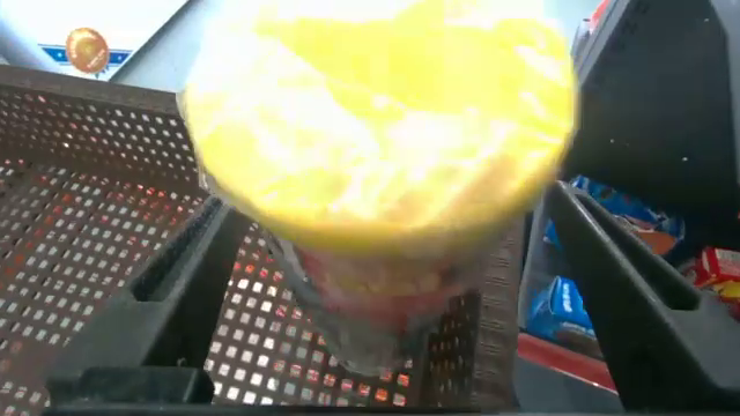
range the surface at (83, 218) to the surface at (126, 183): 42 mm
the surface at (503, 294) or the surface at (126, 183) in front: The surface at (503, 294)
the surface at (83, 218) camera distance: 304 mm
measured depth of the surface at (679, 202): 489 mm
